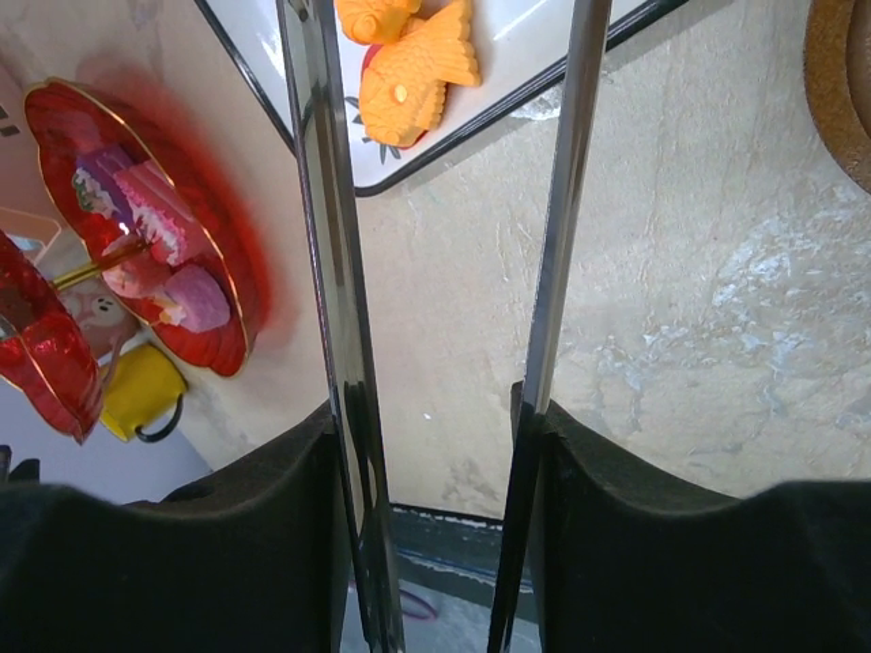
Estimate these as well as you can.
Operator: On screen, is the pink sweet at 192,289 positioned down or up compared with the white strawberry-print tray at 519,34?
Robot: down
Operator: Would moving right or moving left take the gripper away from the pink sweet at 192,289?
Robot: right
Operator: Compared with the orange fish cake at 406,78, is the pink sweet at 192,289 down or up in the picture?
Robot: down
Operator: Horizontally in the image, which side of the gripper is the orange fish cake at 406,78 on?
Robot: left
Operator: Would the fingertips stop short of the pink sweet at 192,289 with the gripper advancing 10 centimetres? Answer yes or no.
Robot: yes
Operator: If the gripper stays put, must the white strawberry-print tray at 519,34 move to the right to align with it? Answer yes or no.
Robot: no
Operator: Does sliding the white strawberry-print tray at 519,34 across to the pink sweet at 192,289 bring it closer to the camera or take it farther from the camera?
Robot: farther
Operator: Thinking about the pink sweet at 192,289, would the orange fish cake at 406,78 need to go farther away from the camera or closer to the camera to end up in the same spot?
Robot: farther
